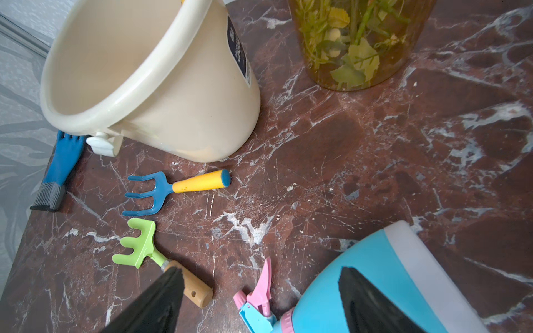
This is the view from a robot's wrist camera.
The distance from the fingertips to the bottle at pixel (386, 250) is 10cm.
